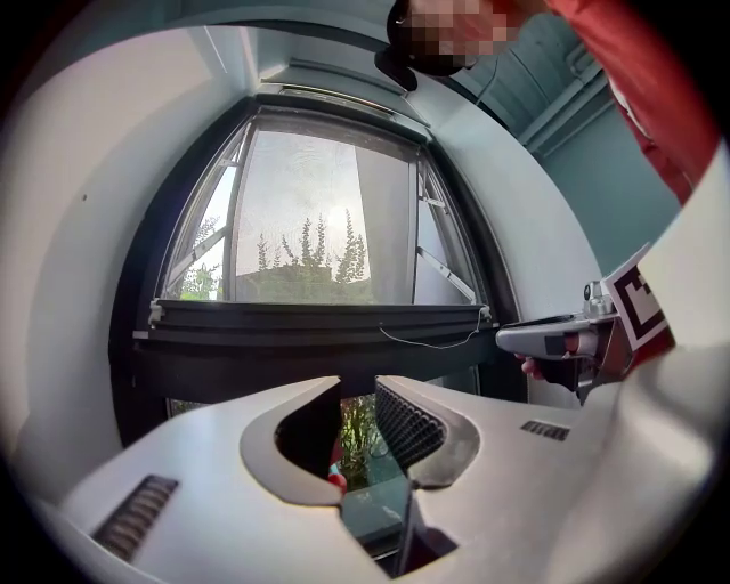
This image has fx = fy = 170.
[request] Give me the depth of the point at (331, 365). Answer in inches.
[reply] 9 inches
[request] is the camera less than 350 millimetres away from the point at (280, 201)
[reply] no
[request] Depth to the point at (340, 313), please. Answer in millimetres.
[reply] 243 millimetres
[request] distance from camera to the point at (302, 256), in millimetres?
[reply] 559 millimetres
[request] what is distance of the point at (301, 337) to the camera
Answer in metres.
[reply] 0.22 metres
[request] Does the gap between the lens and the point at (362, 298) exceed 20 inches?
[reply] yes
